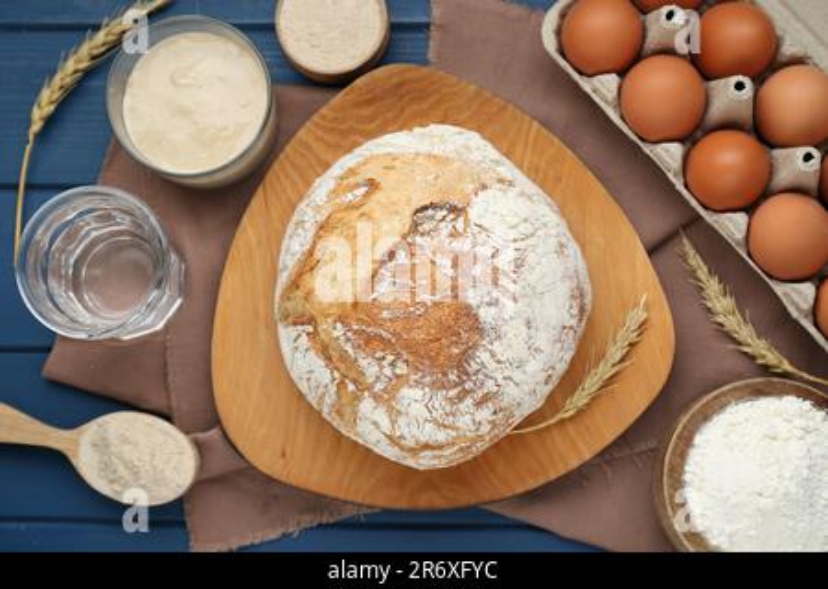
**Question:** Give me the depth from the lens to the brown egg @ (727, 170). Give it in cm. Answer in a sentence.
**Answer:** In camera coordinates, the brown egg @ (727, 170) has a depth of 70.6 centimeters.

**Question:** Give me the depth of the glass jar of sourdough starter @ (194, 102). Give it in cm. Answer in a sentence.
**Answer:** In camera coordinates, the glass jar of sourdough starter @ (194, 102) has a depth of 73.3 centimeters.

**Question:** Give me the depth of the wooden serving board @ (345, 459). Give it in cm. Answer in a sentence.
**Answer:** In camera coordinates, the wooden serving board @ (345, 459) has a depth of 73.7 centimeters.

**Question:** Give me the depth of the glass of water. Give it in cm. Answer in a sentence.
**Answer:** In camera coordinates, the glass of water has a depth of 76.9 centimeters.

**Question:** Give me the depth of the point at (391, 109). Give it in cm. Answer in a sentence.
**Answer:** In camera coordinates, the point at (391, 109) has a depth of 74.2 centimeters.

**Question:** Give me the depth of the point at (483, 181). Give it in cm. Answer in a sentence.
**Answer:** In camera coordinates, the point at (483, 181) has a depth of 68.1 centimeters.

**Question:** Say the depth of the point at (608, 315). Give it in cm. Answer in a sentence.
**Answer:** In camera coordinates, the point at (608, 315) has a depth of 73.4 centimeters.

